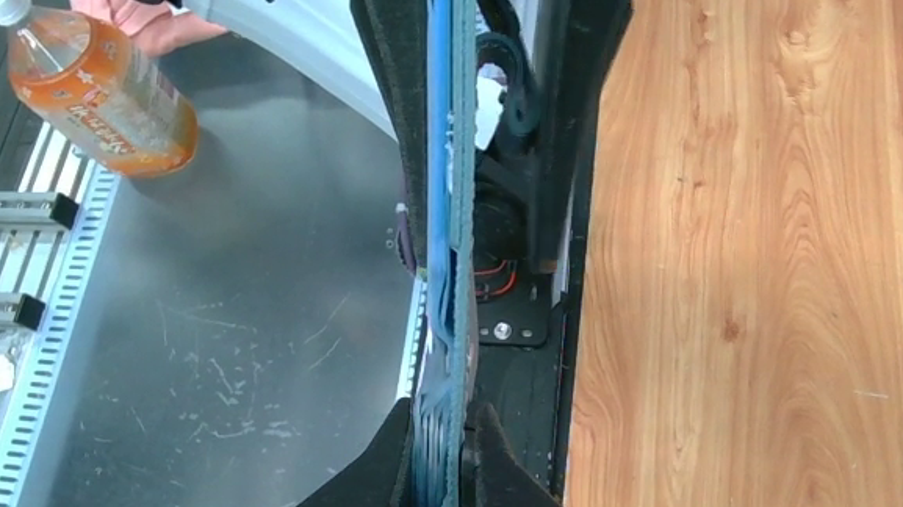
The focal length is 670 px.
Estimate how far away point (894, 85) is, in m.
0.55
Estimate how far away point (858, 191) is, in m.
0.53
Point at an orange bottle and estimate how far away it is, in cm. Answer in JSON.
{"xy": [83, 77], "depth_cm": 54.5}
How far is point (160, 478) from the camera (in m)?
0.56
